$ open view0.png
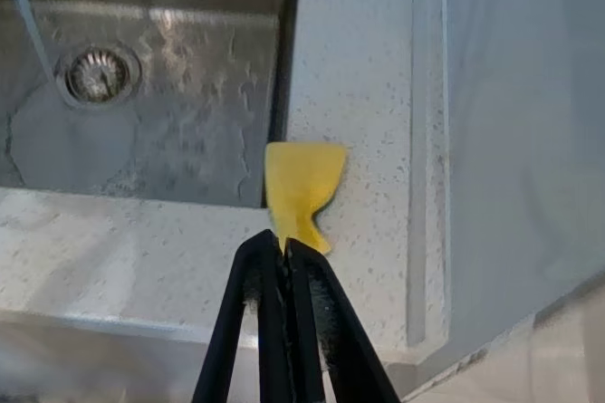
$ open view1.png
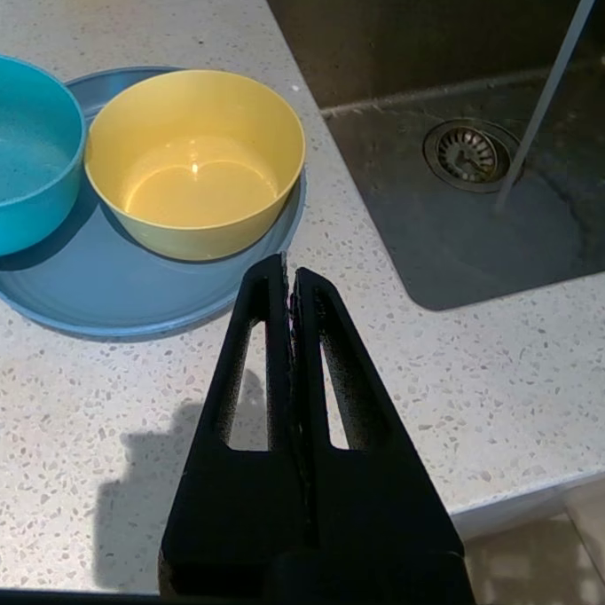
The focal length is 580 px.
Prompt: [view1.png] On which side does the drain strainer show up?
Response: right

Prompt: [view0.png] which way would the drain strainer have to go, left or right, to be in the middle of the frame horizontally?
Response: right

